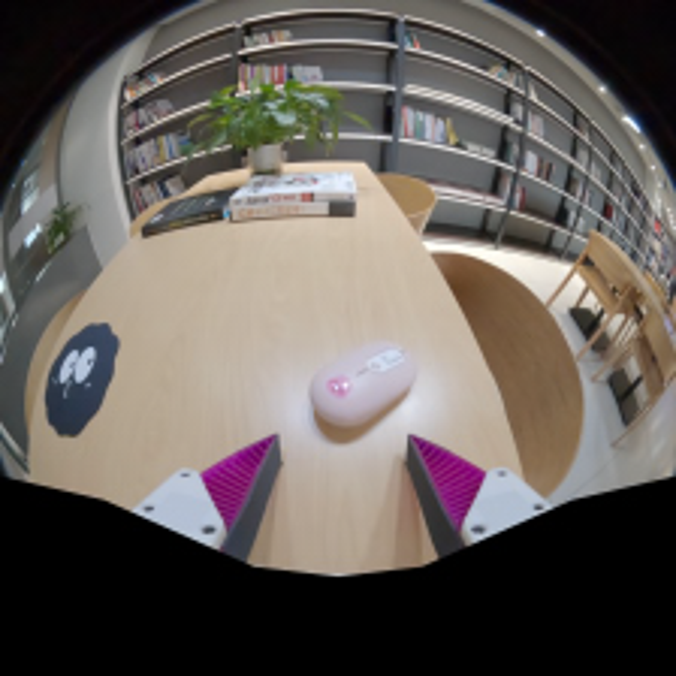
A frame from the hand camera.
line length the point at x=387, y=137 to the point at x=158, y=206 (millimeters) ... 1528
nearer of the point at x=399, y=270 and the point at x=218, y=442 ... point at x=218, y=442
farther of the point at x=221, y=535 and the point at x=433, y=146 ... point at x=433, y=146
